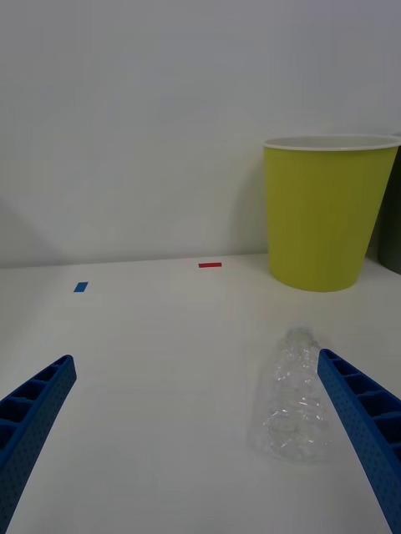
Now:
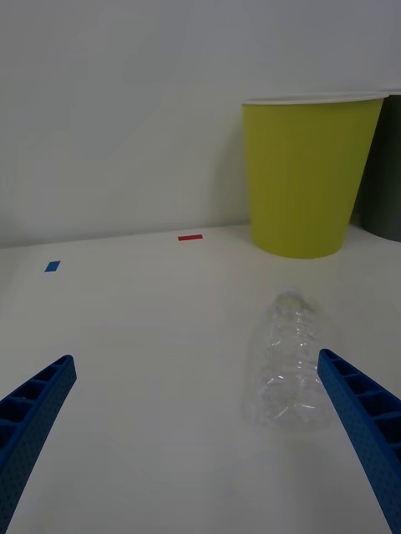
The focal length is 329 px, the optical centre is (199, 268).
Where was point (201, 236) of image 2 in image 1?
[220, 264]
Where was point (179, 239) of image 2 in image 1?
[199, 266]
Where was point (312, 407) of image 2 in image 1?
[313, 442]
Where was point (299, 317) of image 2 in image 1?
[306, 354]
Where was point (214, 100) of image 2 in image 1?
[238, 139]
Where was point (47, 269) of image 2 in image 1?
[75, 290]
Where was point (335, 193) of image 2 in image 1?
[350, 233]
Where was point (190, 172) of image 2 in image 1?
[213, 203]
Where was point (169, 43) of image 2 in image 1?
[198, 89]
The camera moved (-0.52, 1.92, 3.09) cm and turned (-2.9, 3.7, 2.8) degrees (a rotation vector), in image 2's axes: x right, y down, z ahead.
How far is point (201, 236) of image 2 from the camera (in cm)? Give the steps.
In image 1: (220, 264)
Lens distortion: small
Corrected for the turn = (220, 264) rotated by (2.9, -3.7, -2.8) degrees = (198, 247)
Parallax in y = 247 − 236 = 11 px
Pixels from centre = 247 − 268 = -21 px
Depth = (focal length × move down − pixels from centre × move ahead) / parallax = (329 × 1.92 − (-21) × 3.09) / 11 = (631.68 − (-64.89)) / 11 = 696.57 / 11 = 63.3 cm
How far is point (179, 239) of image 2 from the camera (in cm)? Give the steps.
In image 1: (199, 266)
Lens distortion: small
Corrected for the turn = (199, 266) rotated by (2.9, -3.7, -2.8) degrees = (177, 250)
Parallax in y = 250 − 239 = 11 px
Pixels from centre = 250 − 268 = -18 px
Depth = (focal length × move down − pixels from centre × move ahead) / parallax = (329 × 1.92 − (-18) × 3.09) / 11 = (631.68 − (-55.62)) / 11 = 687.3 / 11 = 62.5 cm
